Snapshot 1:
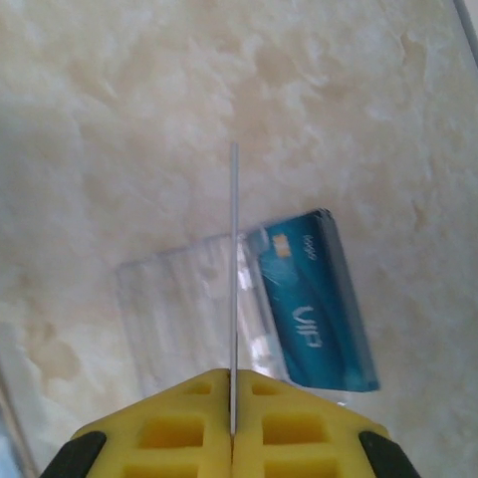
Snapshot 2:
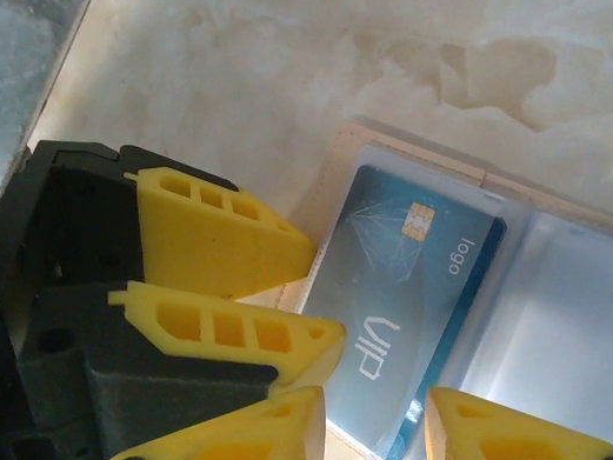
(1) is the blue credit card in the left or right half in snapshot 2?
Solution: right
